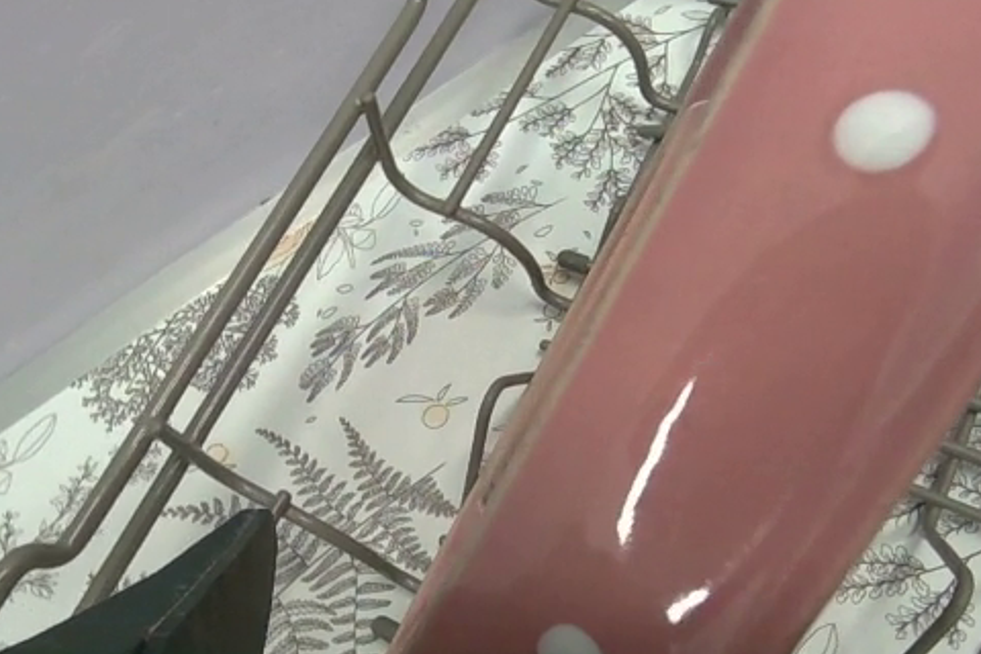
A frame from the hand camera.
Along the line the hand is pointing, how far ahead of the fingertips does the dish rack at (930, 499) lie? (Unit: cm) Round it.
about 5 centimetres
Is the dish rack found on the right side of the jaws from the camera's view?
yes
